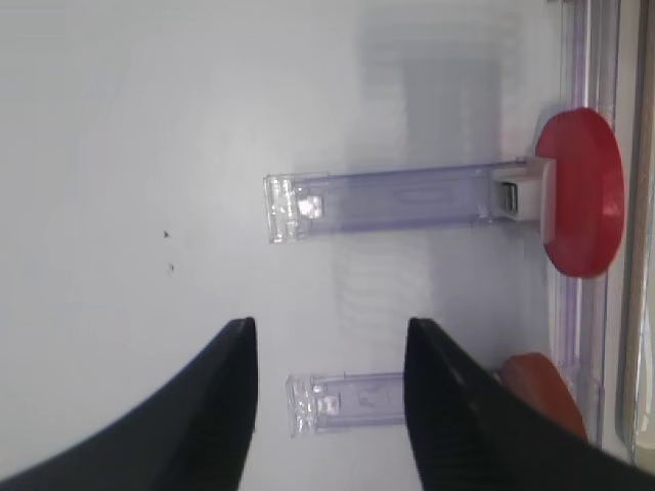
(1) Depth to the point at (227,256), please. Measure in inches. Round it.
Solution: approx. 12 in
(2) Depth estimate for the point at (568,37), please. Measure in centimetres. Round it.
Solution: approx. 26 cm
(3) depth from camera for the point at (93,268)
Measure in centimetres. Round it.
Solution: approx. 30 cm
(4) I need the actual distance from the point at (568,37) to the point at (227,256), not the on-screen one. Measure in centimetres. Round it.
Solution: approx. 22 cm
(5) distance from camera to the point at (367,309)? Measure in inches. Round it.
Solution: approx. 12 in
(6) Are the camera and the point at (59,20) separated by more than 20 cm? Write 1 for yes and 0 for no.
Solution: 1
